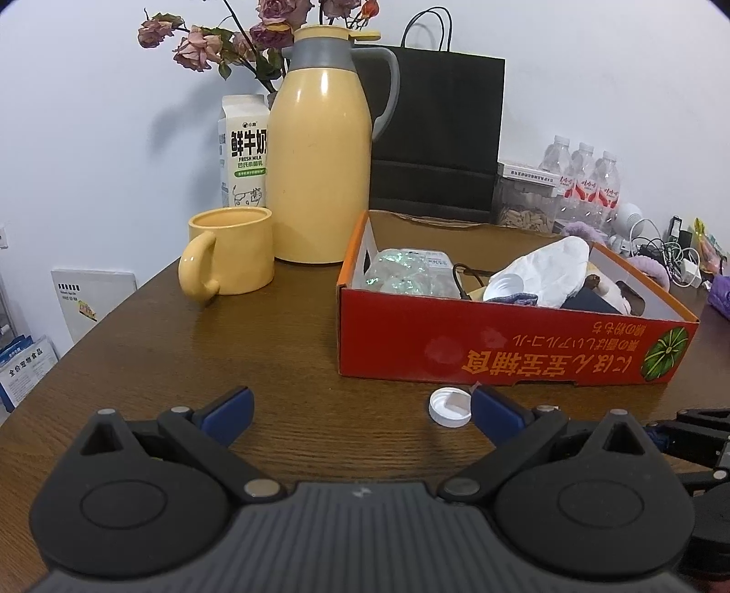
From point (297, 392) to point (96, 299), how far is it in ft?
3.075

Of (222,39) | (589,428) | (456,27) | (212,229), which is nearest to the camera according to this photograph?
(589,428)

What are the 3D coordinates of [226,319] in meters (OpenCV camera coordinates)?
(-0.127, 0.014, 0.301)

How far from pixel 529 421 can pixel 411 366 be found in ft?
0.445

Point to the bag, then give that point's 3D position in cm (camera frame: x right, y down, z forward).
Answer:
[438,137], at (11.9, -26.2, 48.0)

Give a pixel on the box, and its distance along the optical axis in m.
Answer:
(502, 347), 0.214 m

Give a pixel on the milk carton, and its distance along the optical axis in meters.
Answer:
(244,146), 0.445 meters

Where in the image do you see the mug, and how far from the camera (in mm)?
(233,251), 320 mm

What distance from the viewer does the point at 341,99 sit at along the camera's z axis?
1.142ft

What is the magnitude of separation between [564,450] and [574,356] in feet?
0.552

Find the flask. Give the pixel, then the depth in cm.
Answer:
[320, 160], 36.8 cm

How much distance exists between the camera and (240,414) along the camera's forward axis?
12.3 centimetres

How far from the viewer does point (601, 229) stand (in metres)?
0.565

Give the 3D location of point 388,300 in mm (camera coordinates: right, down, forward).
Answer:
(16, -3, 204)

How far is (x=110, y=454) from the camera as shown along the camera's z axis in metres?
0.056

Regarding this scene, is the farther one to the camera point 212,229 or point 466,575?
point 212,229

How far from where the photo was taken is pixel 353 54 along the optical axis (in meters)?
0.339

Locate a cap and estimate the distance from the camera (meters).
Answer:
(450, 407), 0.203 meters

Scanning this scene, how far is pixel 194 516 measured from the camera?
46mm

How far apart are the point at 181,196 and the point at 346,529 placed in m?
0.778

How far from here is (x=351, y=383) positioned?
23.5 cm

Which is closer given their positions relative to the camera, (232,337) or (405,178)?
(232,337)

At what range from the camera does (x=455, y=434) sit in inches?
7.68
